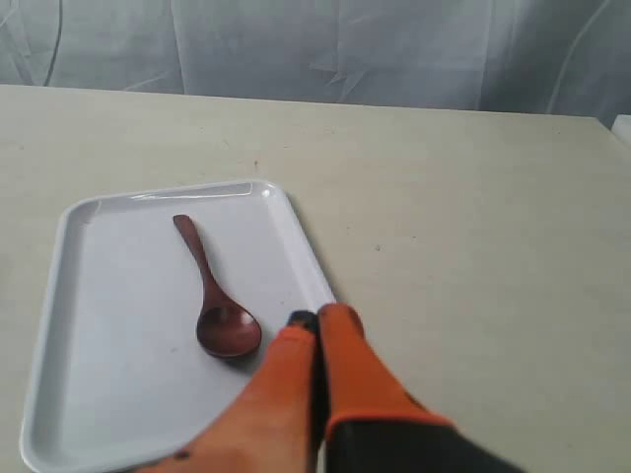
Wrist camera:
Which is more close to camera, the point at 576,356 or the point at 257,30?

the point at 576,356

Is the point at 399,188 located more distant from the camera compared to the point at 100,451? Return a boolean.

true

I need to know: is the point at 225,439 nearer the camera than the point at 190,297 is? Return a boolean.

true

Distance of the point at 530,336 from the lens (inches)? Roughly is fine. Write numbers in words.

fourteen inches

